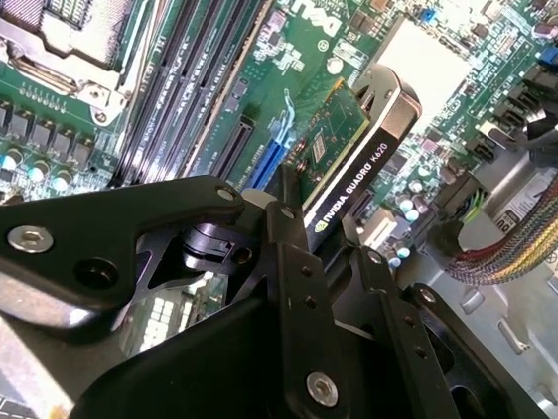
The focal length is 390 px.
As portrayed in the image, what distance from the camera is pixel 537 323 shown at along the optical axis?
0.17 meters

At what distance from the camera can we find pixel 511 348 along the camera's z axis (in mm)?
179

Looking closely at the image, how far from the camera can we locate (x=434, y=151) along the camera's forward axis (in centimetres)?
22.5

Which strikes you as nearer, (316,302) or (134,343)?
(316,302)

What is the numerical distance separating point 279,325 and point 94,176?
0.624 feet

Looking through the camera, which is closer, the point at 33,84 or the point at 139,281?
the point at 139,281

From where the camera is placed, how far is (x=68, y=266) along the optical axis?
2.52 inches

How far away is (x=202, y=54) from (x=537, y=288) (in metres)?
0.20

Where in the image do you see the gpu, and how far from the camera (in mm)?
(356, 160), 120 mm

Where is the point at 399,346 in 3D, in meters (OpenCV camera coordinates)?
(0.025, 0.029, 0.081)

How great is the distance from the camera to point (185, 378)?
0.201ft

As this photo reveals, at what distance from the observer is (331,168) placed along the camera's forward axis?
4.85 inches

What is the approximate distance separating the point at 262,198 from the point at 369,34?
0.374ft

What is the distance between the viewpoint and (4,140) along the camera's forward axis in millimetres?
213

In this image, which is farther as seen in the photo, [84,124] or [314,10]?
[84,124]

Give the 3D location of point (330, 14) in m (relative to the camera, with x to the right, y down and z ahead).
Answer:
(0.024, -0.093, 0.187)

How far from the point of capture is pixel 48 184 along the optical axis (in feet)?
0.74

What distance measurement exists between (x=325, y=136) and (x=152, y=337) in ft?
0.54
